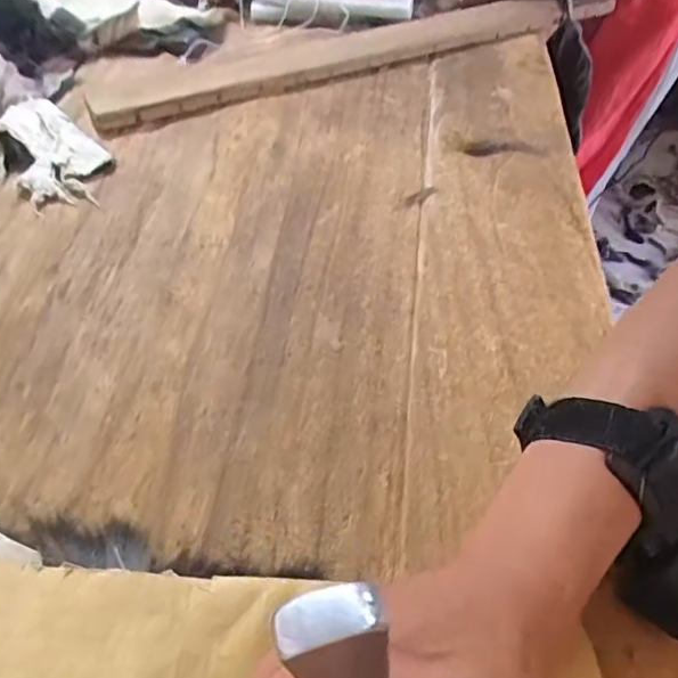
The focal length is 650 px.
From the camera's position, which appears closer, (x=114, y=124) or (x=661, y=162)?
(x=114, y=124)

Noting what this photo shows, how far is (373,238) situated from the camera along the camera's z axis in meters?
0.434

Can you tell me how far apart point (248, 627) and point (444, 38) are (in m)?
0.515

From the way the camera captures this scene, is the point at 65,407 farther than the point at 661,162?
No

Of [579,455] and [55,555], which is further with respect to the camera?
[55,555]

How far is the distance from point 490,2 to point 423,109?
0.186m

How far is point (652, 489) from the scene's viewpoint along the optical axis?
0.786ft

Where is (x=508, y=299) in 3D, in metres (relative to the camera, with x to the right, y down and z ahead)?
(0.103, -0.024, 0.396)

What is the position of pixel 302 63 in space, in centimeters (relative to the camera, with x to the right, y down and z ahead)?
(-3.1, -23.3, 56.3)

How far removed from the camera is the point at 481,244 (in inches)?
16.79

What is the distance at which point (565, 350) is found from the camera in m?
0.361

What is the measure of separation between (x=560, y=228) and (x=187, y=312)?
24.7 centimetres

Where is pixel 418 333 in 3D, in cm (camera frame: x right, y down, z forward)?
(4.6, -0.3, 37.9)

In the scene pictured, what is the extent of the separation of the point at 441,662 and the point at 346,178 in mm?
353

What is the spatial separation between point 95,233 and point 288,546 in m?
0.261

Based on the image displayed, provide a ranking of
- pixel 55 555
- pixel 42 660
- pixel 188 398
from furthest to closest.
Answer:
pixel 188 398
pixel 55 555
pixel 42 660

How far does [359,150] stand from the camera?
1.628 feet

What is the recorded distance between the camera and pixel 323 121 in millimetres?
522

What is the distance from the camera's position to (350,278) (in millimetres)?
409

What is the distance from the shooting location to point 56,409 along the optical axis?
0.345m

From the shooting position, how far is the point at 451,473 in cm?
31.7

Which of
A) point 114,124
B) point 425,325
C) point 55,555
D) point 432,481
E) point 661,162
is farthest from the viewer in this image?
point 661,162

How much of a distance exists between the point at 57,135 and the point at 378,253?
26.8 centimetres
